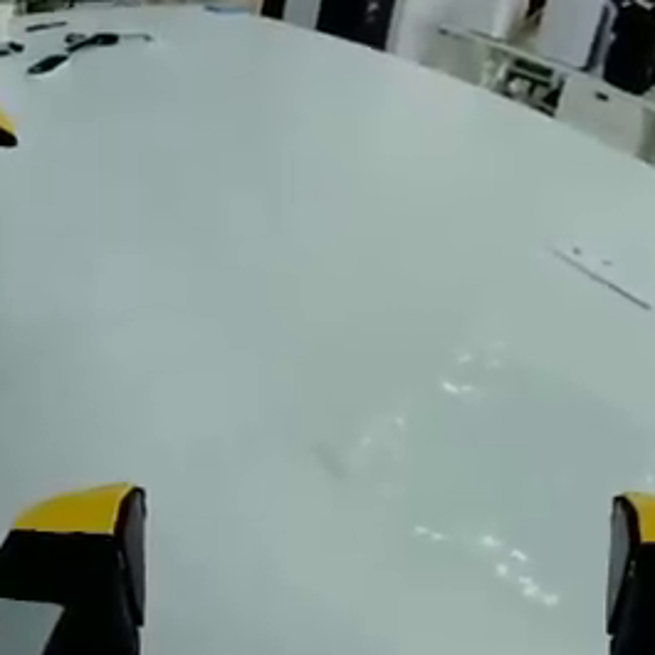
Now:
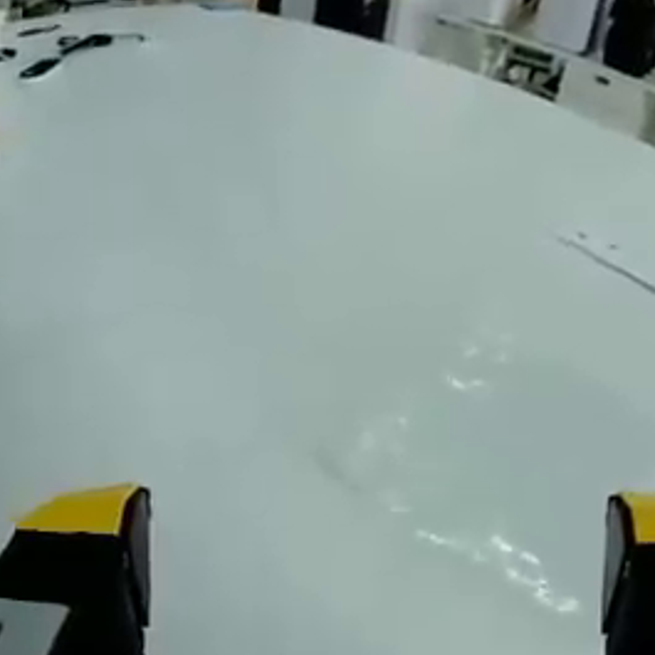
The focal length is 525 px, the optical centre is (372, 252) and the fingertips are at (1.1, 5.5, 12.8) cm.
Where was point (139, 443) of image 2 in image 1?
[147, 437]
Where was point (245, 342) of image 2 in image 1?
[249, 342]
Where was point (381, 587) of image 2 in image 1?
[380, 580]
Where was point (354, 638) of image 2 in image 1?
[354, 629]
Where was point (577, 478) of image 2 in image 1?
[570, 485]
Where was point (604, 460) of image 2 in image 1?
[594, 468]
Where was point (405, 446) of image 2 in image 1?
[402, 446]
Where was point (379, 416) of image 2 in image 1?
[376, 417]
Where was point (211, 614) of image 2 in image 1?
[208, 612]
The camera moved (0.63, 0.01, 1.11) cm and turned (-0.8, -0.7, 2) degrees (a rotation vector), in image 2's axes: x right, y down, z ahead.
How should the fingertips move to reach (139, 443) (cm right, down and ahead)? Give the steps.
In image 1: (147, 437)
Lens distortion: too large to triangulate
Depth by eye ≈ 23.4 cm
Right of the camera ≈ -11.7 cm
Down from the camera ≈ 9.7 cm
From the fingertips = (right, down, depth) - fingertips = (-11.7, 9.7, 23.4) - (1.1, 5.5, 12.8) = (-12.8, 4.2, 10.6) cm
Between the fingers? no
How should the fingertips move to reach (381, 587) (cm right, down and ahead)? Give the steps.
In image 1: (380, 580)
Lens distortion: large, but it has little effect on this depth
Corrected for the turn = (380, 580) rotated by (0.8, 0.7, -2) degrees = (398, 569)
Parallax in y = 569 - 587 = -18 px
Pixels from centre = 569 - 252 = 317 px
Depth = (focal length · move down - pixels from centre · move ahead) / parallax = (525 · 0.01 - 317 · 1.11) / (-18) = (5.25 - 351.87) / (-18) = -346.62 / (-18) = 19.3 cm
Right of the camera ≈ 0.4 cm
Down from the camera ≈ 14.4 cm
From the fingertips = (right, down, depth) - fingertips = (0.4, 14.4, 19.3) - (1.1, 5.5, 12.8) = (-0.7, 8.9, 6.5) cm
Between the fingers? no
